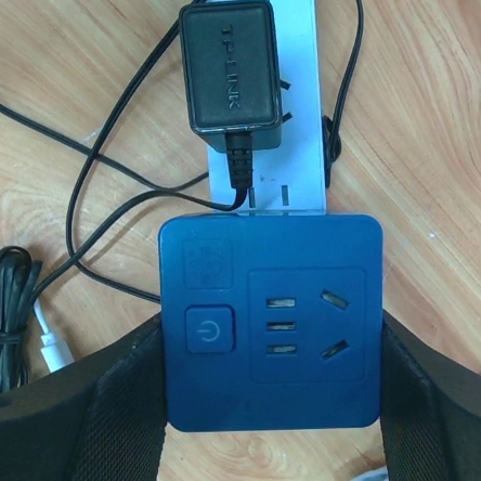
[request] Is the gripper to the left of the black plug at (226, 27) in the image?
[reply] No.
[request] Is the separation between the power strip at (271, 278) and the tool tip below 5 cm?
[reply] Yes.
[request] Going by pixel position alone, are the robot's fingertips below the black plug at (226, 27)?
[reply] Yes.
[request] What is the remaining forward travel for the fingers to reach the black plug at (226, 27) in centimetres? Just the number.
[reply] 4.6
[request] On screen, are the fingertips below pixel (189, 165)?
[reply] Yes.
